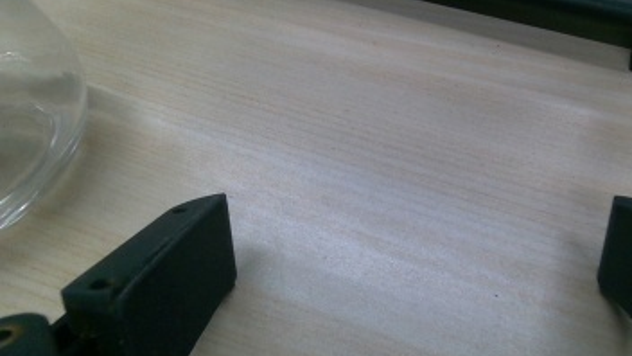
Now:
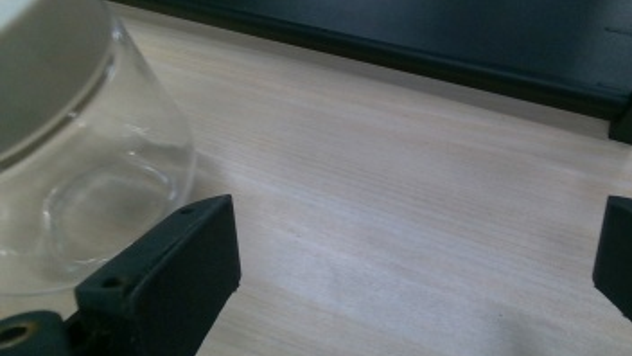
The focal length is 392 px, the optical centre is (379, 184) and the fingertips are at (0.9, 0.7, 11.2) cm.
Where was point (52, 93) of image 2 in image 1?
out of view
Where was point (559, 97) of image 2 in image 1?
[570, 18]
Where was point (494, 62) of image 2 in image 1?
out of view
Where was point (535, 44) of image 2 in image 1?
out of view
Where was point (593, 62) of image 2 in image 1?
out of view
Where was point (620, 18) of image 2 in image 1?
out of view
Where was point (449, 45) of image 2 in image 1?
out of view
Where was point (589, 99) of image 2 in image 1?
[609, 20]
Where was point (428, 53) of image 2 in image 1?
out of view
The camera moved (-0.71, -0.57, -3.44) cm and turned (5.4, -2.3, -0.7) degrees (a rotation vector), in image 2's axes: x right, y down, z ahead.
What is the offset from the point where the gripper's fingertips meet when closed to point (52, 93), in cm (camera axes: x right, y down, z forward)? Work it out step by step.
Match in image 1: out of view, so can't triangulate
Depth by eye: about 8.6 cm
Right of the camera = (x - centre x) * depth / focal length = (52 - 379) * 8.6 / 392 = -7.2 cm
Down from the camera = (y - centre y) * depth / focal length = (93 - 184) * 8.6 / 392 = -2.0 cm
Offset = (right, down, depth) - fingertips = (-7.2, -2.0, 8.6) - (0.9, 0.7, 11.2) = (-8.1, -2.7, -2.6) cm
Between the fingers? no
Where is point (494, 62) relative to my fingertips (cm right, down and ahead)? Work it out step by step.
Match in image 1: out of view, so can't triangulate
Depth by eye: about 17.5 cm
Right of the camera = (x - centre x) * depth / focal length = (494 - 379) * 17.5 / 392 = 5.1 cm
Down from the camera = (y - centre y) * depth / focal length = (62 - 184) * 17.5 / 392 = -5.4 cm
Offset = (right, down, depth) - fingertips = (5.1, -5.4, 17.5) - (0.9, 0.7, 11.2) = (4.2, -6.1, 6.3) cm
Between the fingers? no
